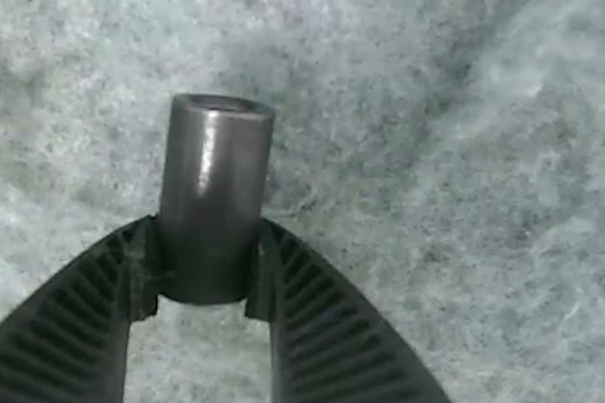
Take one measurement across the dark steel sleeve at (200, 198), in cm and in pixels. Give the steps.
Actual size: about 1.8 cm
Edge pixels: (161, 193), (261, 206)
Apparent size = sqrt((261 - 161)^2 + (206 - 193)^2) = 101 px
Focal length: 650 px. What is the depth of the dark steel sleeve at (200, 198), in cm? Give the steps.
Distance = focal length * actual size / apparent size = 650 * 1.8 / 101 = 11.6 cm
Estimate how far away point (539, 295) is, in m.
0.139
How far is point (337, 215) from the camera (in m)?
0.136
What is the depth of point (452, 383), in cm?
14.2
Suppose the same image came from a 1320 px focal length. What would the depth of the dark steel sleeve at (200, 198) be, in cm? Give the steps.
Distance = focal length * actual size / apparent size = 1320 * 1.8 / 101 = 23.5 cm
